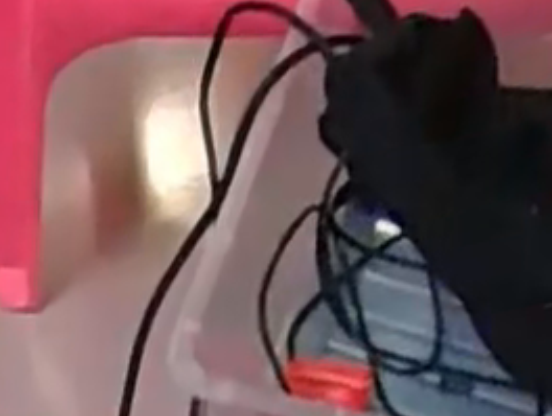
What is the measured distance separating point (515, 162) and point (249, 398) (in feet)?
0.827

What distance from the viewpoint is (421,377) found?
2.346 feet

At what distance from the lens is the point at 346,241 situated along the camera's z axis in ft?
2.501

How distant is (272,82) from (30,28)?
0.676ft

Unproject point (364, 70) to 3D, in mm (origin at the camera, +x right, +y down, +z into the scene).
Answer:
(43, -67, 688)

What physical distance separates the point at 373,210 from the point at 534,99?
0.104m

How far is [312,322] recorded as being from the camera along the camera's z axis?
73.7cm

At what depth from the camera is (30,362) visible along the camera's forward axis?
0.933m

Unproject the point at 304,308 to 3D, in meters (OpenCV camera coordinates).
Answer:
(0.015, 0.052, 0.739)

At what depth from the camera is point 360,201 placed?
2.468 feet

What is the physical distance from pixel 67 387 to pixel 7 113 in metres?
0.188

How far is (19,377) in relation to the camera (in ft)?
3.050

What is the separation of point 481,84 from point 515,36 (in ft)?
0.202

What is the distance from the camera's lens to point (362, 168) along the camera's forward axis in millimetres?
737

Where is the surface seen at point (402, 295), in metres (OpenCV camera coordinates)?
(0.067, 0.047, 0.751)

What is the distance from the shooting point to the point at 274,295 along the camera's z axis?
0.733 meters

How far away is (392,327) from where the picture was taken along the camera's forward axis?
0.732 m
